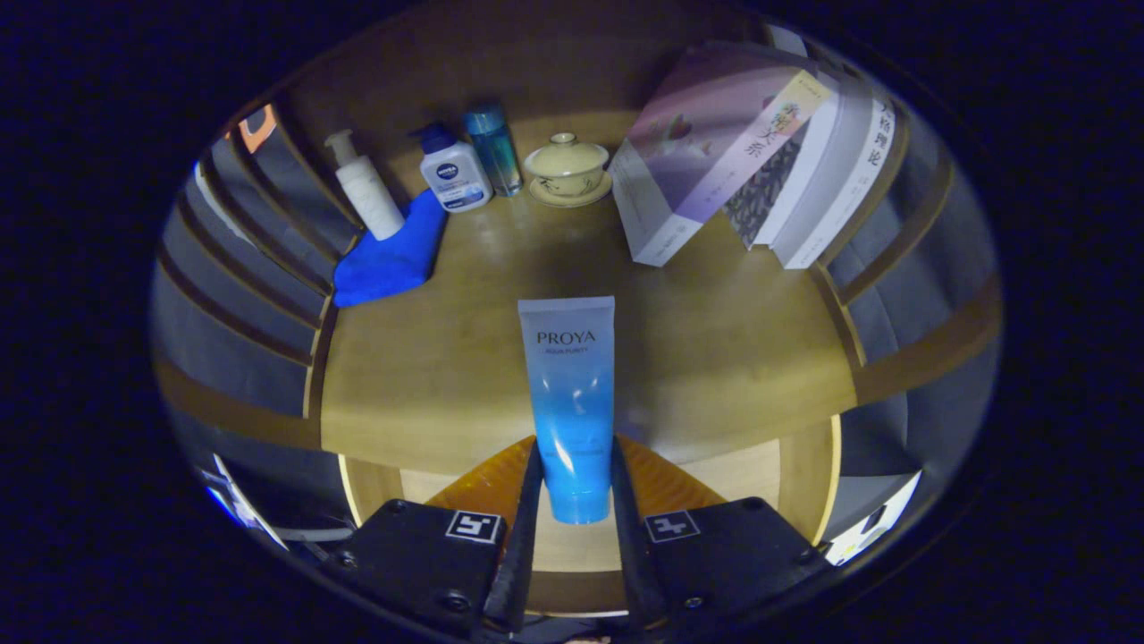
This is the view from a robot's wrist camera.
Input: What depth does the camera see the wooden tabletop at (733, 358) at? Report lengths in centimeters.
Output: 20.1cm
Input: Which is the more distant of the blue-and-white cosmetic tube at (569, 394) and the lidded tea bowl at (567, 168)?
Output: the lidded tea bowl
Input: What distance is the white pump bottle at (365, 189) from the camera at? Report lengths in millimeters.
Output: 215mm
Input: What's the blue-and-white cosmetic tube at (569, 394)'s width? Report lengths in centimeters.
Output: 3.3cm
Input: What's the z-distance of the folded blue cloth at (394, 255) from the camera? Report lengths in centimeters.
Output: 25.3cm
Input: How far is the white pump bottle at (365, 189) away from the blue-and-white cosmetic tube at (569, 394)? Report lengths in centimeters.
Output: 33.3cm
